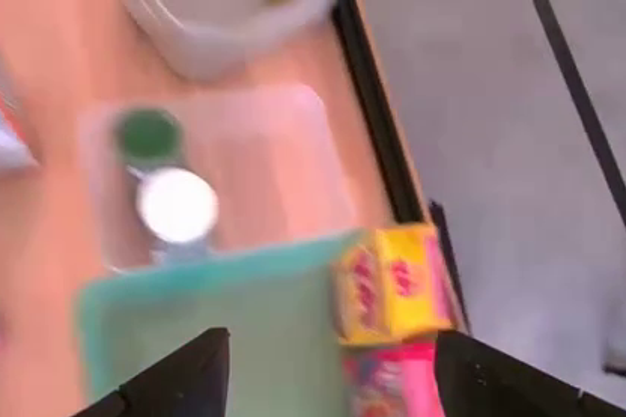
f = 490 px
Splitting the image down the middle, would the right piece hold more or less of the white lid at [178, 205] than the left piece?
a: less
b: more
a
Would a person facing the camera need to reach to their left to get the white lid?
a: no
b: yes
a
